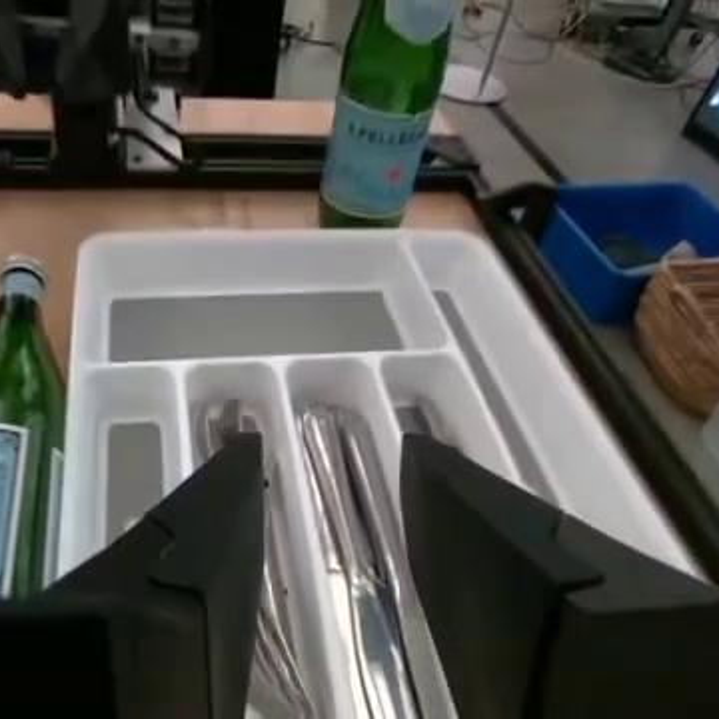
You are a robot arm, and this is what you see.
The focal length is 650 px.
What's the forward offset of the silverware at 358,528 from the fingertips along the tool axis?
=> It's 20.5 cm.
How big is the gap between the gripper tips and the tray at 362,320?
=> Close to 39.0 cm.
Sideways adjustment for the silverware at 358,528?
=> Maybe 3.6 cm to the right.
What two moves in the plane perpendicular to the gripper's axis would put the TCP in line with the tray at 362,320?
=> Move 5.7 cm to the right and 9.1 cm down.
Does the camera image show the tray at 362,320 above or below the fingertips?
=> In the camera image, the tray at 362,320 is above the fingertips.
